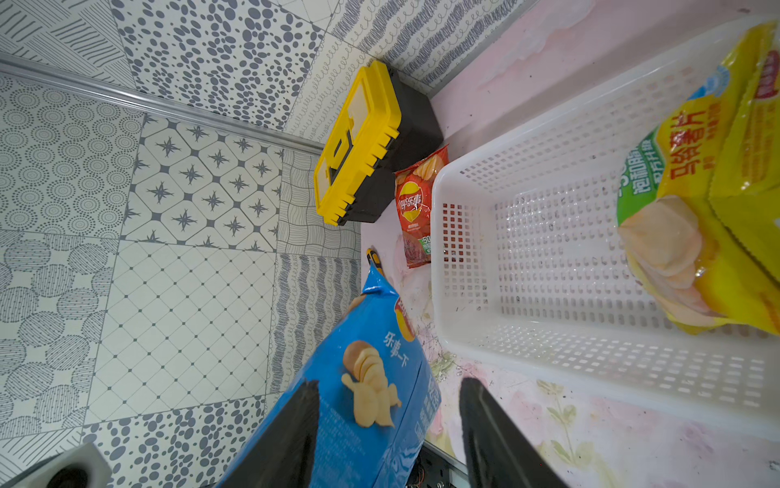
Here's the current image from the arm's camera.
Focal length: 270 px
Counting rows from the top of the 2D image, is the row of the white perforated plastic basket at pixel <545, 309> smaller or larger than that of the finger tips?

smaller

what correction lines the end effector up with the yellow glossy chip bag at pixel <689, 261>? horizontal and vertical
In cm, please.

right: 17, up: 1

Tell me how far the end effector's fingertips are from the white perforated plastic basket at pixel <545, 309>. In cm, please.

36

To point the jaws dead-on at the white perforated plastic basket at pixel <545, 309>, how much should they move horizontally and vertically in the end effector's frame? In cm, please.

right: 22, down: 16

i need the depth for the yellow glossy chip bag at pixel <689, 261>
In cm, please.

15

